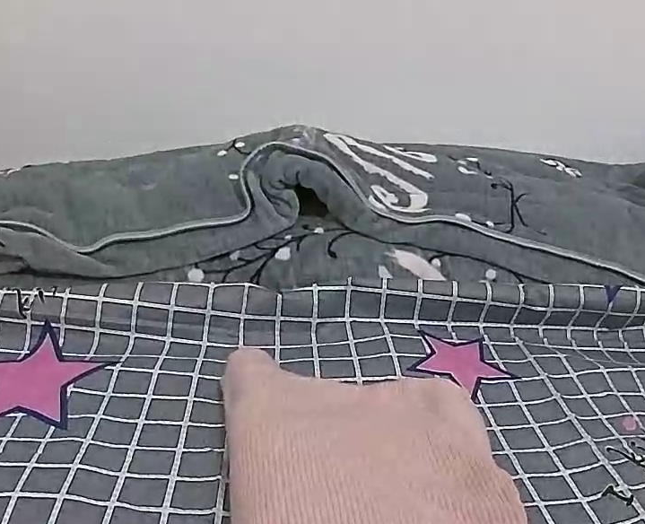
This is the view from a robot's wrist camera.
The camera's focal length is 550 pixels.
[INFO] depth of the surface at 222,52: 38.5 inches
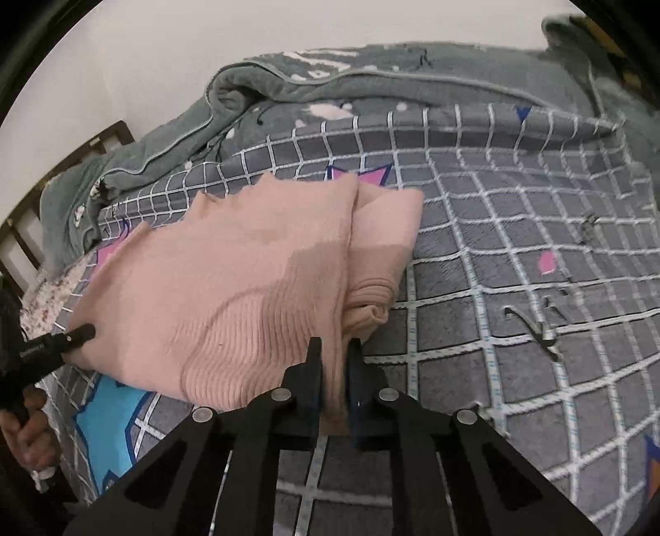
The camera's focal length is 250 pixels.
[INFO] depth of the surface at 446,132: 9.7 inches
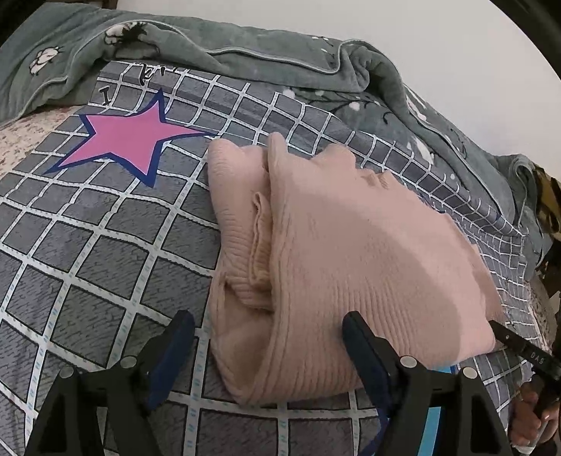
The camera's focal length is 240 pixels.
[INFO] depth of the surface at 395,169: 14.5 inches
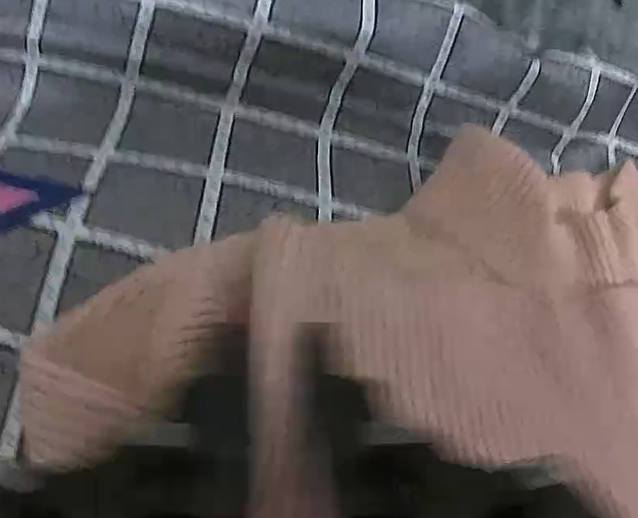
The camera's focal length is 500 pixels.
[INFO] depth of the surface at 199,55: 6.9 inches
